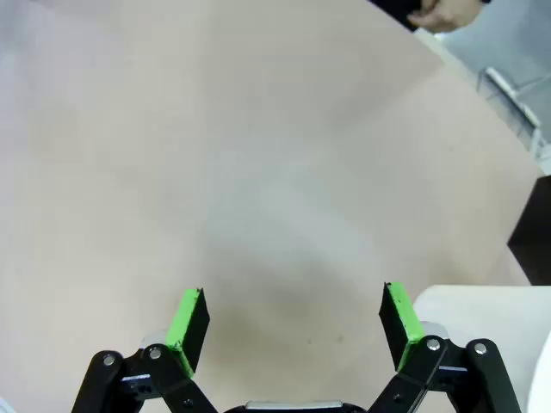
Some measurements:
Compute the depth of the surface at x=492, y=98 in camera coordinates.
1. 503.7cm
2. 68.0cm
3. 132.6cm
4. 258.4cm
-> 3.
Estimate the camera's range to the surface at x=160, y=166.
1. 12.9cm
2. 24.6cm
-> 2.
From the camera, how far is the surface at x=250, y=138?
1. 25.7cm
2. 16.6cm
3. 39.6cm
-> 1.
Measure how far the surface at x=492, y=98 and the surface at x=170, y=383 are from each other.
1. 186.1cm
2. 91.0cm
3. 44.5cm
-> 1.
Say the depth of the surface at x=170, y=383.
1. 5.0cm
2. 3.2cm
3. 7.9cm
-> 3.
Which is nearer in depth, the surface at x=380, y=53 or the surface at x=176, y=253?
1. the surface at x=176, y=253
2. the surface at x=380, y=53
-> 1.
